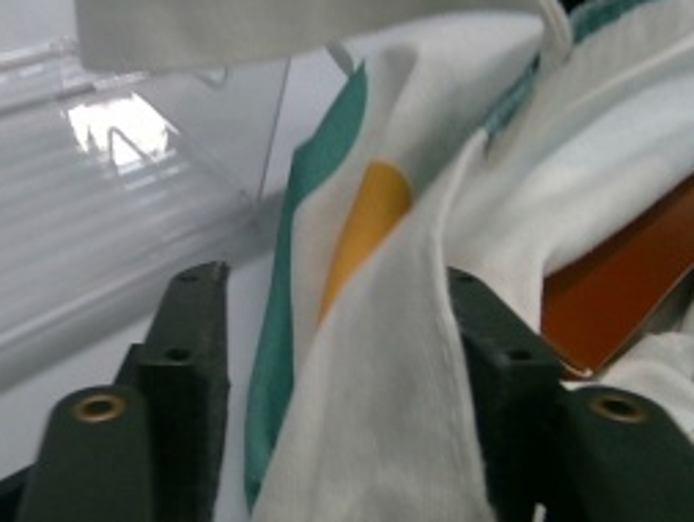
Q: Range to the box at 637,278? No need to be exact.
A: ~0.19 meters
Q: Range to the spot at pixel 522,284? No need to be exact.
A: ~0.16 meters
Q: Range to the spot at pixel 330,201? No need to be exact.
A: ~0.17 meters
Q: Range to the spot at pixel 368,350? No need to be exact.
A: ~0.09 meters
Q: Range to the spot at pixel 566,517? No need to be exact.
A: ~0.07 meters
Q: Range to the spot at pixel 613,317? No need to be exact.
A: ~0.18 meters
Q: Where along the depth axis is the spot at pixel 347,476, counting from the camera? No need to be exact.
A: ~0.09 meters
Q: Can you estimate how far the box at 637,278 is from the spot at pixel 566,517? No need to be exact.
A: ~0.14 meters
